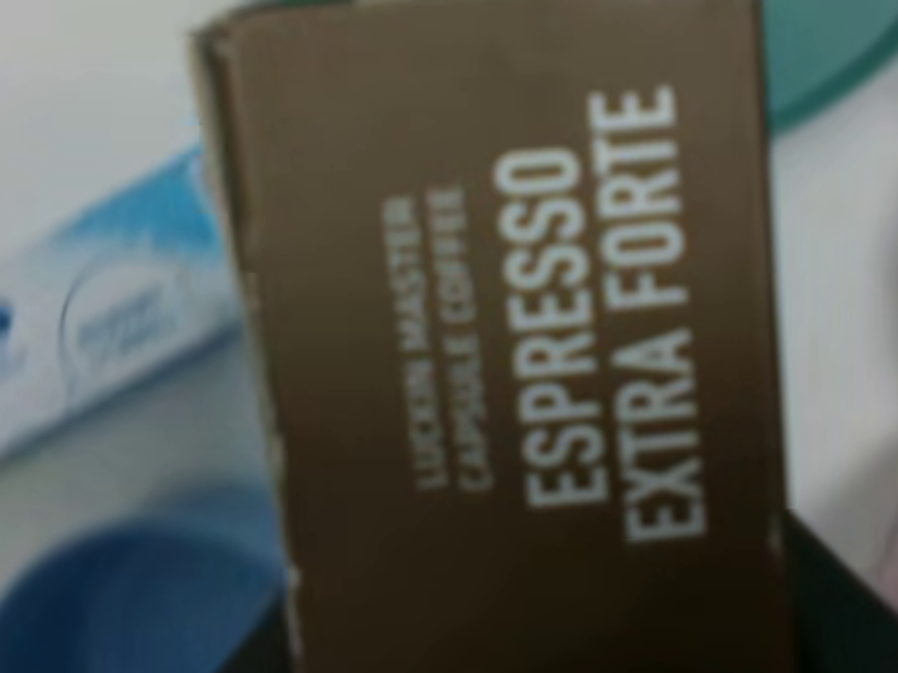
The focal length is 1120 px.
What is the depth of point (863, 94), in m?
0.313
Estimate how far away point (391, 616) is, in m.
0.078
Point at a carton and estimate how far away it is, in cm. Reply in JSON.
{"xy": [508, 336], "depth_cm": 7.5}
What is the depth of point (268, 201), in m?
0.073
